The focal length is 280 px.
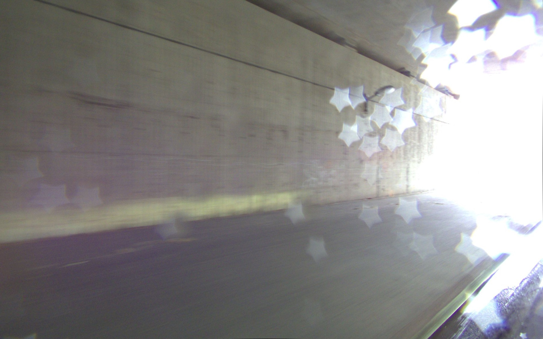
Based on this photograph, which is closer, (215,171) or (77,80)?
(77,80)

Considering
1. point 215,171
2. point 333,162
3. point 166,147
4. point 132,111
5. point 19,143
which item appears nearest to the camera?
point 19,143

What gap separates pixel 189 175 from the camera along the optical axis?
6263 millimetres

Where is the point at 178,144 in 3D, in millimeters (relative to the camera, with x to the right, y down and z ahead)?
(-1939, -452, 6114)

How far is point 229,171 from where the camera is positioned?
275 inches

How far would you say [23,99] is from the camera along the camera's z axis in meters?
4.44

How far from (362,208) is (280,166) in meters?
2.94

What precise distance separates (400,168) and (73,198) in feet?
41.1

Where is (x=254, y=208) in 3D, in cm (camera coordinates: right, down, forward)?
(-35, 109, 749)

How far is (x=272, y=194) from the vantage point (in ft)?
26.0

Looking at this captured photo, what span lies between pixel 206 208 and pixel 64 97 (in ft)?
11.2

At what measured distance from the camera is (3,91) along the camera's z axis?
4.29 meters

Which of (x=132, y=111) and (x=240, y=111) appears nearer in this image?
(x=132, y=111)

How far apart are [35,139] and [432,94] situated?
17.0 metres

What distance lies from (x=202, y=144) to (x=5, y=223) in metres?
3.58

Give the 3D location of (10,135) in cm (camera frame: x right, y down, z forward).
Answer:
(-400, -46, 436)

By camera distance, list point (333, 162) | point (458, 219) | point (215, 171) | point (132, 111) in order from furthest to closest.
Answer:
point (333, 162) → point (458, 219) → point (215, 171) → point (132, 111)

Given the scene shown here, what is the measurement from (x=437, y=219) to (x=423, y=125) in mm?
8876

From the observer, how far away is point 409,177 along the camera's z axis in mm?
13634

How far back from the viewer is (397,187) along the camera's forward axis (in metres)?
12.8

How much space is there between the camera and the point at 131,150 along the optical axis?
17.9ft

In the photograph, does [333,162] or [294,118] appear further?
[333,162]

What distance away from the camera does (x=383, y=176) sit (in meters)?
12.0
